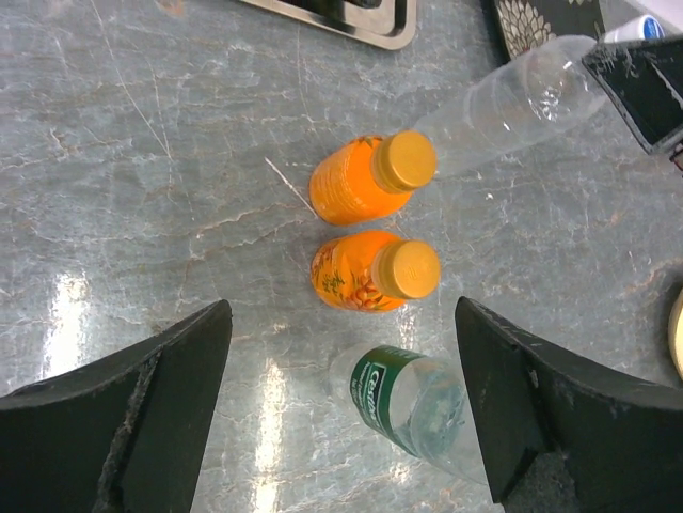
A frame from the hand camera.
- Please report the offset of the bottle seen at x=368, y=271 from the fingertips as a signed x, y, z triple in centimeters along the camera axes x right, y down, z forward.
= (1.6, -0.9, 14.2)
